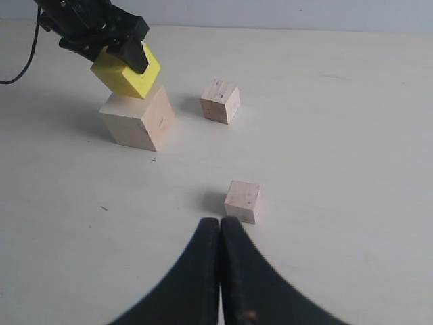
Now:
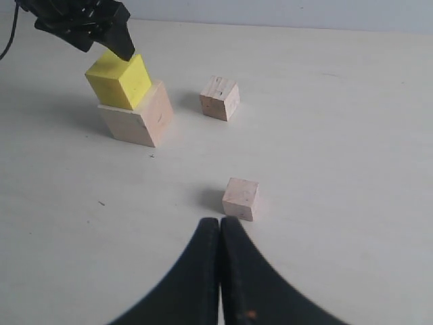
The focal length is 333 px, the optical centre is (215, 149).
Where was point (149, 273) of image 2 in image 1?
[151, 277]
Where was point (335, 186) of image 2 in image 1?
[337, 187]
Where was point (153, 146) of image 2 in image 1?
[154, 150]
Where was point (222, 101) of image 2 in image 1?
[222, 104]
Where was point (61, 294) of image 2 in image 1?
[64, 299]
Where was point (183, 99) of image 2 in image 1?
[184, 103]
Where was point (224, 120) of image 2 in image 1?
[225, 123]
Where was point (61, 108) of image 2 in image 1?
[63, 114]
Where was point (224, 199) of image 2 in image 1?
[226, 202]
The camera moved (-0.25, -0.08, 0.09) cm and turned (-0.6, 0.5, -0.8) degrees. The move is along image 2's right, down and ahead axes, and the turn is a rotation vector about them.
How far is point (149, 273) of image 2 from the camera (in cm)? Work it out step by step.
Same point in image 1: (151, 277)
Lens distortion: small
Without the rotation = (151, 277) rotated by (0.6, -0.5, 0.8) degrees = (146, 272)
Shift in x = 146 - 149 = -3 px, too small to triangulate
Depth by eye: about 42.7 cm
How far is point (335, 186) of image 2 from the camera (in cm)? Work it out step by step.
Same point in image 1: (337, 187)
Lens distortion: small
Without the rotation = (337, 187) rotated by (0.6, -0.5, 0.8) degrees = (333, 185)
Shift in x = 333 - 335 = -2 px, too small to triangulate
Depth by eye: about 46.3 cm
